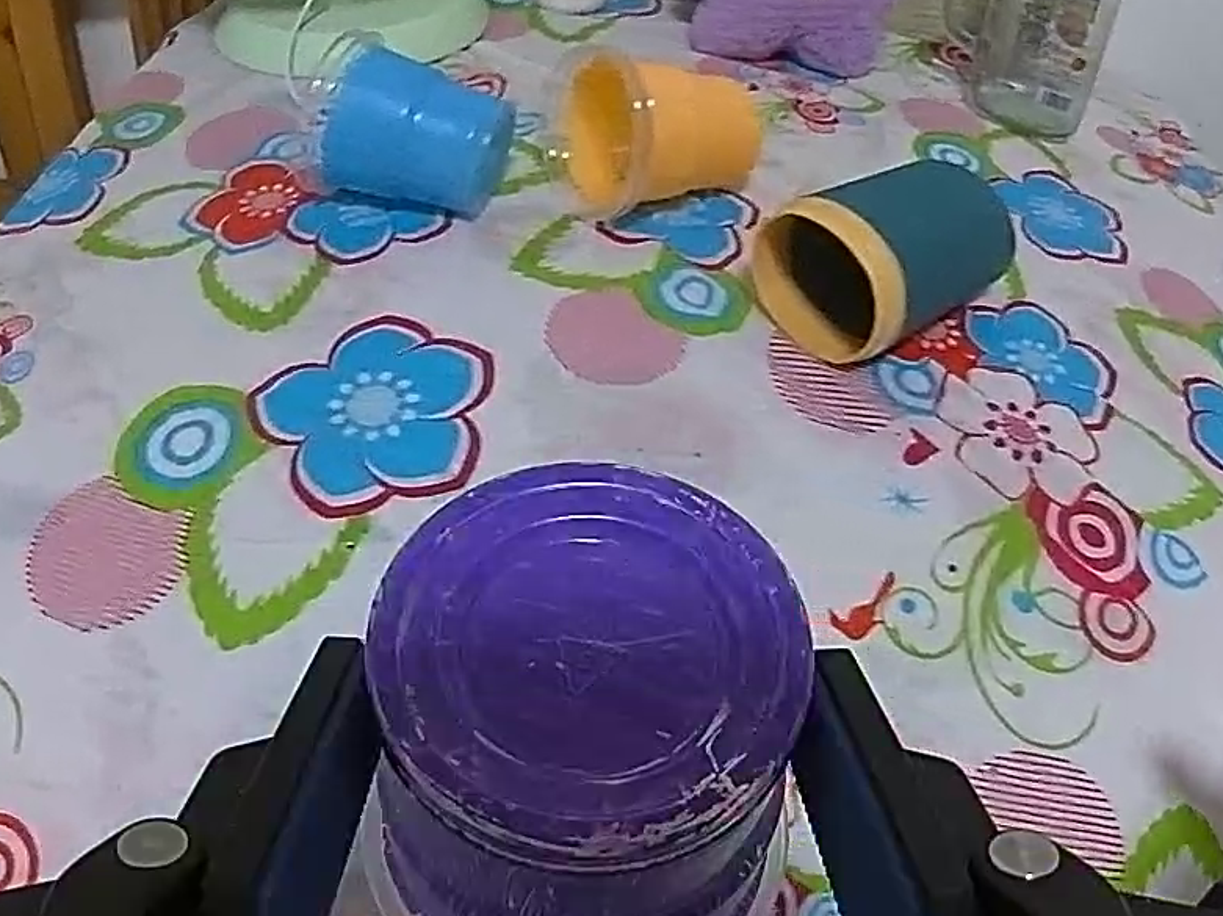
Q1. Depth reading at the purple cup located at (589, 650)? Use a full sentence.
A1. The camera is separated from the purple cup located at (589, 650) by 10.7 centimeters.

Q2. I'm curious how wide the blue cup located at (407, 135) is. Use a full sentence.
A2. Measured across, the blue cup located at (407, 135) comes to 8.2 centimeters.

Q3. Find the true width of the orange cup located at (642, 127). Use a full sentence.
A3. The width across the orange cup located at (642, 127) works out to 5.9 centimeters.

